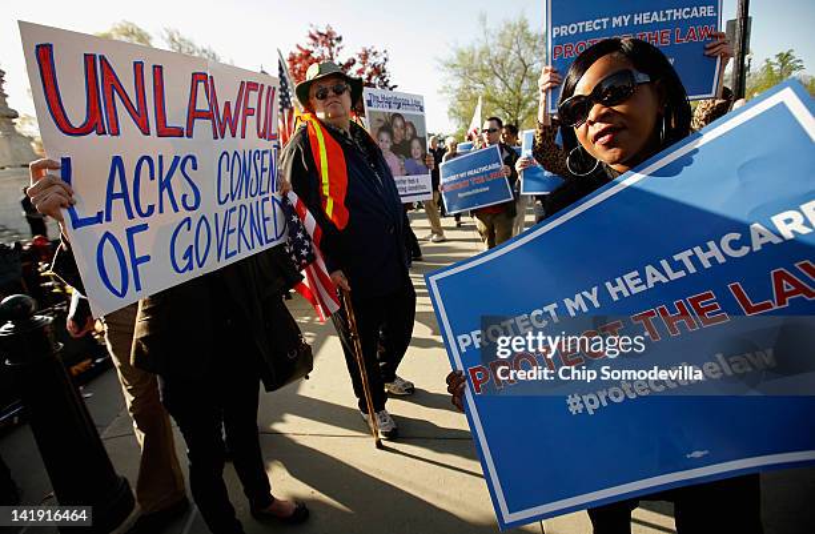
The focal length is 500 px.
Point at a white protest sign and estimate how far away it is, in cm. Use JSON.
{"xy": [156, 159], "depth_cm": 127.3}
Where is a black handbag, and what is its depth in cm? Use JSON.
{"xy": [285, 348], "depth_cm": 163.9}
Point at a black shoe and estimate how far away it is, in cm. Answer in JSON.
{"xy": [285, 520], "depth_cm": 175.1}
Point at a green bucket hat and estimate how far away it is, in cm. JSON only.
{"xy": [320, 75], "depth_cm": 209.7}
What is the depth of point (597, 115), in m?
1.13
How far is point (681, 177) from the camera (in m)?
1.02
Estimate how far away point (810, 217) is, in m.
0.92
